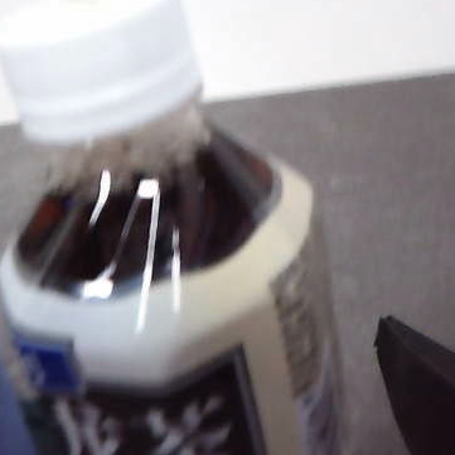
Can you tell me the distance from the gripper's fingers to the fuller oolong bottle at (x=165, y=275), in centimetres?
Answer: 3.2 centimetres.
